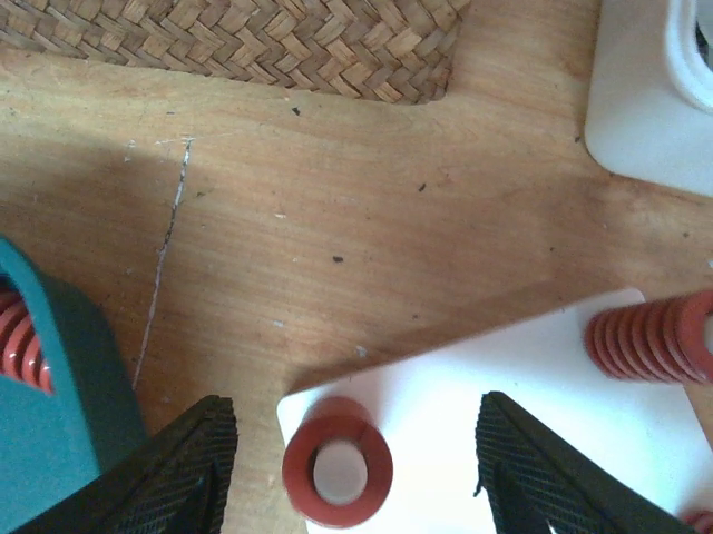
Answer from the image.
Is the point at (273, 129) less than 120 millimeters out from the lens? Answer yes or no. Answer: no
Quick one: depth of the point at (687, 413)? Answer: approx. 173 millimeters
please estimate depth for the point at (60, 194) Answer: approx. 195 millimeters
